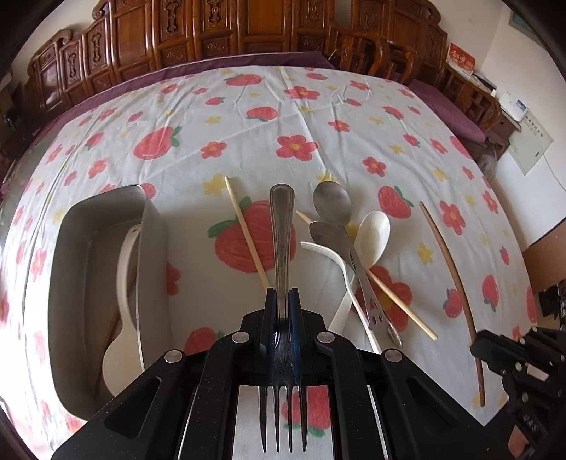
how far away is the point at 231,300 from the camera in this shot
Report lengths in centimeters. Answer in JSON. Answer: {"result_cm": 17.8}
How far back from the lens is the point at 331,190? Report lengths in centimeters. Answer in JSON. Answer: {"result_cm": 22.1}
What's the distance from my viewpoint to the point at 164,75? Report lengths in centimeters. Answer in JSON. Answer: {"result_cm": 65.3}
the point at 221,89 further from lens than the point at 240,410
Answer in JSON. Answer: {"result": true}
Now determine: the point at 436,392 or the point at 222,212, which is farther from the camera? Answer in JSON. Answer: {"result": "point at 222,212"}
